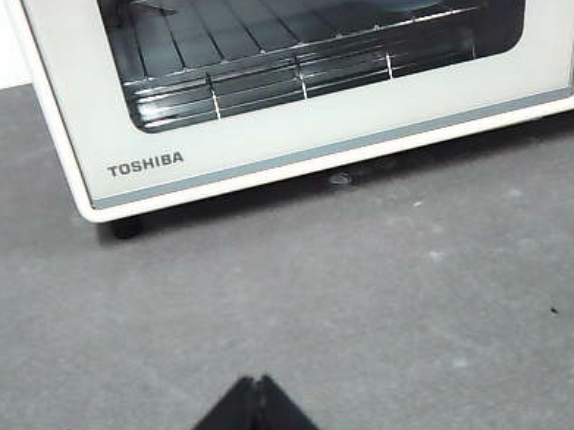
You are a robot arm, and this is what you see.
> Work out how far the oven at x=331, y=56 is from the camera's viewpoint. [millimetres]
363 millimetres
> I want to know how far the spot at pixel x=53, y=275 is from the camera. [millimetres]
376 millimetres
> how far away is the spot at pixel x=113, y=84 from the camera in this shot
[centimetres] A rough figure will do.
34 centimetres
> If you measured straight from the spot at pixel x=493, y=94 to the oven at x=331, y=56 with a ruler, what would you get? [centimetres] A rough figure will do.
10 centimetres
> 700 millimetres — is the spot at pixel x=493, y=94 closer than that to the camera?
yes
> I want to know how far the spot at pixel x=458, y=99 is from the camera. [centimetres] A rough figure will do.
39 centimetres
